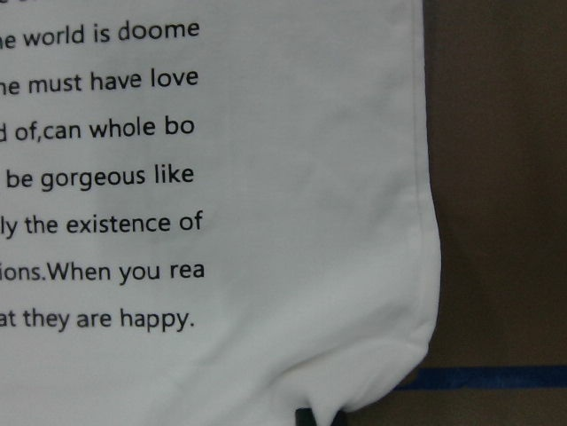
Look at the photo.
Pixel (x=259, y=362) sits 0.186 m from the camera.
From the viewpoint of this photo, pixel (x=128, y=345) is 0.193 m away.
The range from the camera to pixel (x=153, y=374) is 0.192 m.
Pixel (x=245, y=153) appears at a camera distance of 0.188 m.
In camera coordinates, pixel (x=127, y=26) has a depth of 0.191 m.
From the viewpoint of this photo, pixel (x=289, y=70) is 0.187 m away.
